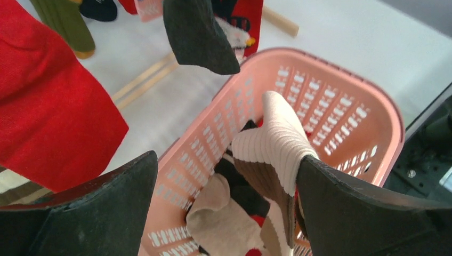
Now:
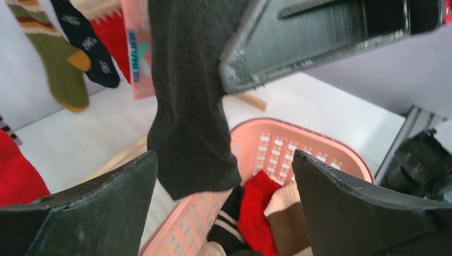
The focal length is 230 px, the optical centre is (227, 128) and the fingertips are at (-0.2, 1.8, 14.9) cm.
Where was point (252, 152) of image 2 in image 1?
[268, 88]
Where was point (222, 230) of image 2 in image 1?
[229, 164]
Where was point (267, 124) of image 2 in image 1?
[287, 56]
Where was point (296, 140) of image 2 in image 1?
[319, 77]
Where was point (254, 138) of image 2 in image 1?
[271, 72]
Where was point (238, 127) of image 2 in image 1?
[252, 57]
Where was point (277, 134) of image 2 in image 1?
[298, 69]
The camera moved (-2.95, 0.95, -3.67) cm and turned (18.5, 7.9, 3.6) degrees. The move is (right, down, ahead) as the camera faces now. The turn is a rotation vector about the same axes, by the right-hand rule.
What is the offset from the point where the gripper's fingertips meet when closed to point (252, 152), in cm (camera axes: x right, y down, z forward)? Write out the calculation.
Match in image 1: (268, 88)
Lens distortion: small
Corrected for the turn = (268, 88) rotated by (-18.5, -7.9, -3.6) degrees = (235, 162)
Shift in x = 235 - 252 = -17 px
Pixels from centre = 235 - 227 = 8 px
Depth = (focal length * move right - pixels from centre * move ahead) / shift = (230 * (-2.95) - 8 * (-3.67)) / (-17) = (-678.5 - (-29.36)) / (-17) = -649.14 / (-17) = 38.2 cm
Right of the camera = (x - centre x) * depth / focal length = (252 - 227) * 38.2 / 230 = 4.2 cm
Down from the camera = (y - centre y) * depth / focal length = (152 - 128) * 38.2 / 230 = 4.0 cm
Offset = (right, down, depth) - fingertips = (4.2, 4.0, 38.2) - (-0.2, 1.8, 14.9) = (4.4, 2.2, 23.3) cm
Would closing now pinch that exact spot? no
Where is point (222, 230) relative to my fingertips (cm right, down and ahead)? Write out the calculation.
Match in image 1: (229, 164)
Lens distortion: small
Corrected for the turn = (229, 164) rotated by (-18.5, -7.9, -3.6) degrees = (200, 249)
Shift in x = 200 - 222 = -22 px
Pixels from centre = 200 - 227 = -27 px
Depth = (focal length * move right - pixels from centre * move ahead) / shift = (230 * (-2.95) - (-27) * (-3.67)) / (-22) = (-678.5 - 99.09) / (-22) = -777.59 / (-22) = 35.3 cm
Right of the camera = (x - centre x) * depth / focal length = (222 - 227) * 35.3 / 230 = -0.8 cm
Down from the camera = (y - centre y) * depth / focal length = (230 - 128) * 35.3 / 230 = 15.7 cm
Offset = (right, down, depth) - fingertips = (-0.8, 15.7, 35.3) - (-0.2, 1.8, 14.9) = (-0.6, 13.9, 20.4) cm
Would closing now pinch that exact spot? no
